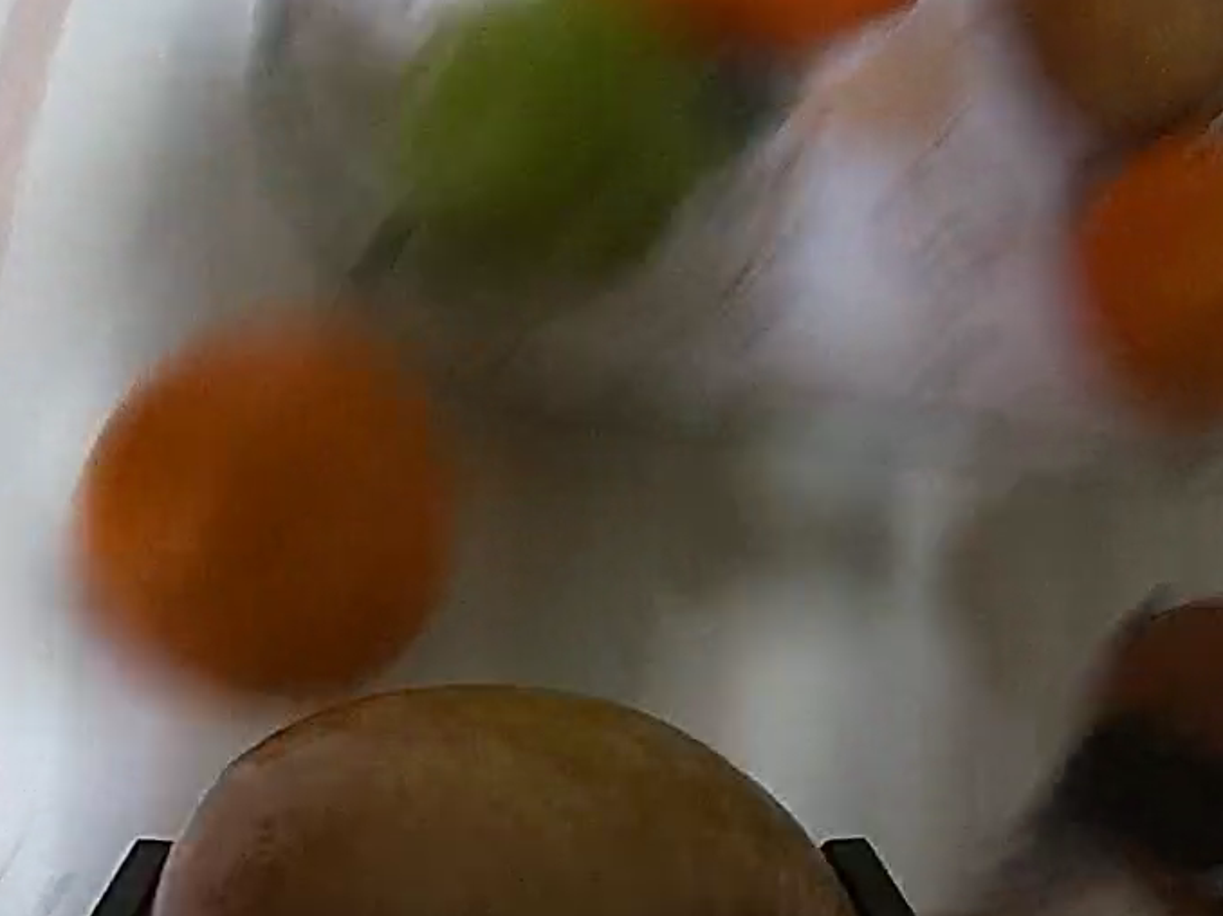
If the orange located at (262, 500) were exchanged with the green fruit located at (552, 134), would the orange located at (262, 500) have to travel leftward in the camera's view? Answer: no
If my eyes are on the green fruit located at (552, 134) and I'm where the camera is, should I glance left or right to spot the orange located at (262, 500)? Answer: left
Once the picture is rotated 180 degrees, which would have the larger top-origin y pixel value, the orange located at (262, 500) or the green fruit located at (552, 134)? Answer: the green fruit
